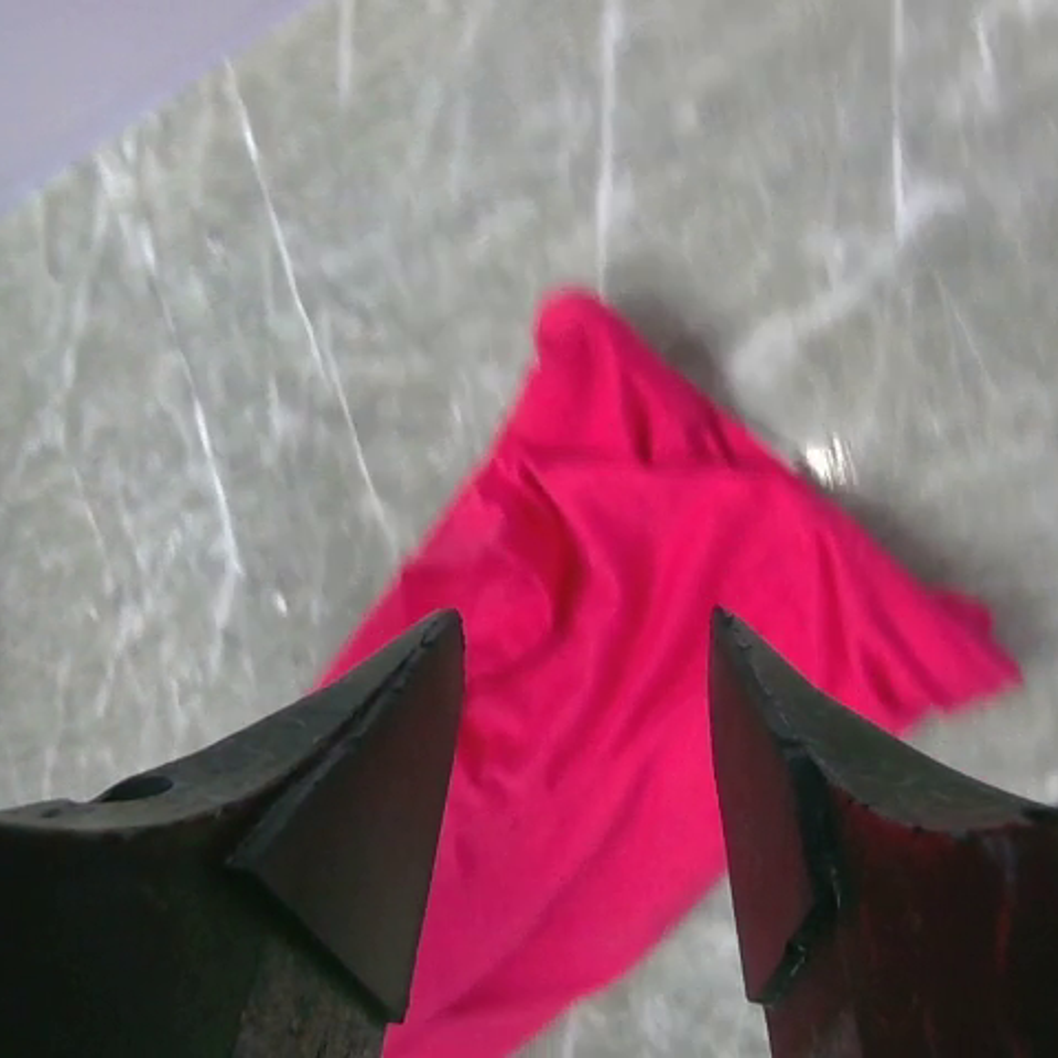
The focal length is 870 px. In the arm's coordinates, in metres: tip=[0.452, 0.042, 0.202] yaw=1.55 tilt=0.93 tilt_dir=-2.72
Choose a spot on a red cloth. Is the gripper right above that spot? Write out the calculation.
Red cloth: pixel (627, 508)
Going straight down, the gripper lands at: (839, 555)
Gap right in the image: about -0.084 m
Gap up in the image: about 0.013 m
Image right, in the arm's axes = (cos(yaw), sin(yaw)) = (cos(1.55), sin(1.55)) = (0.021, 1.000)
Image up, in the arm's axes = (-sin(yaw), cos(yaw)) = (-1.000, 0.021)
Move = gap right * image right + gap up * image up = -0.084 * (0.021, 1.000) + 0.013 * (-1.000, 0.021) = (-0.015, -0.084) m
Target = tip + move = (0.452, 0.042) + (-0.015, -0.084) = (0.437, -0.042) m
Length of the move = sqrt((-0.015)^2 + (-0.084)^2) = 0.085 m
Lined up (within 0.02 m)? 0.085 >= 0.02, so no
